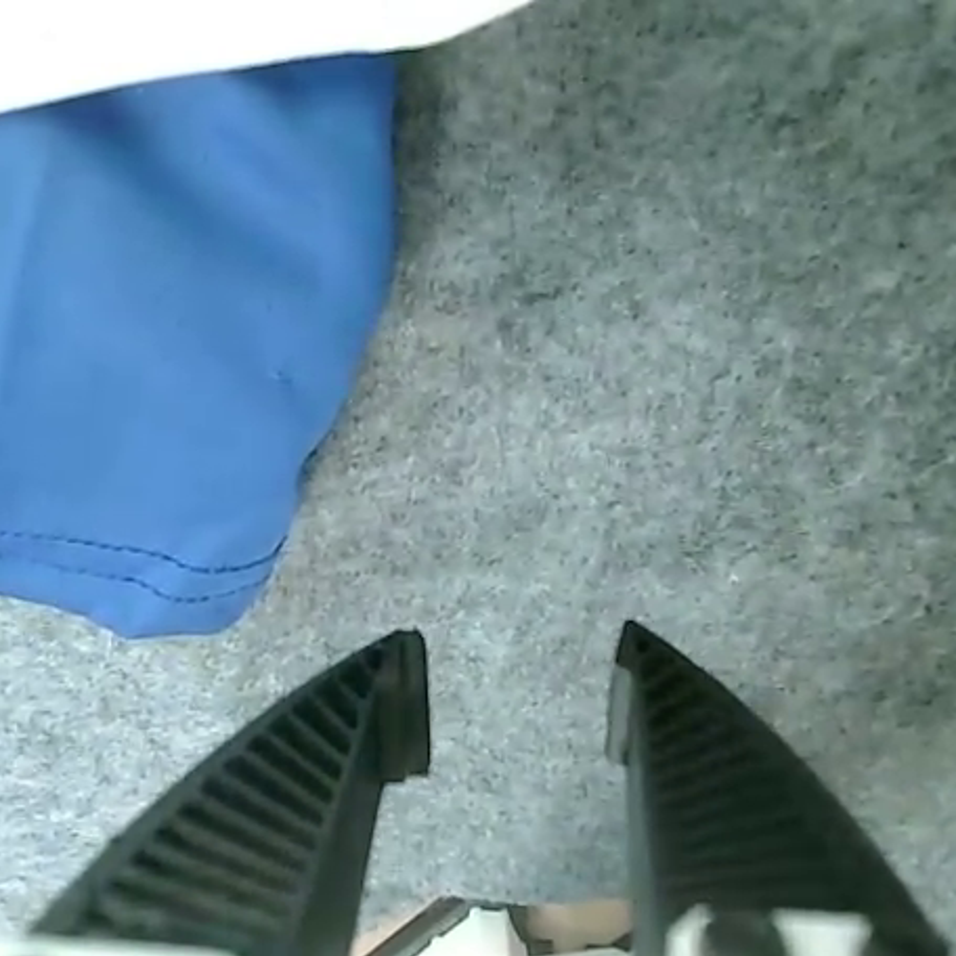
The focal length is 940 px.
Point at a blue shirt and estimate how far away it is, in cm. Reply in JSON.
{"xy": [91, 315], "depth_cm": 12.4}
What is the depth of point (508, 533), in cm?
19.0
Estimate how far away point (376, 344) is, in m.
0.169
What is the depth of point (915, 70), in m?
0.150
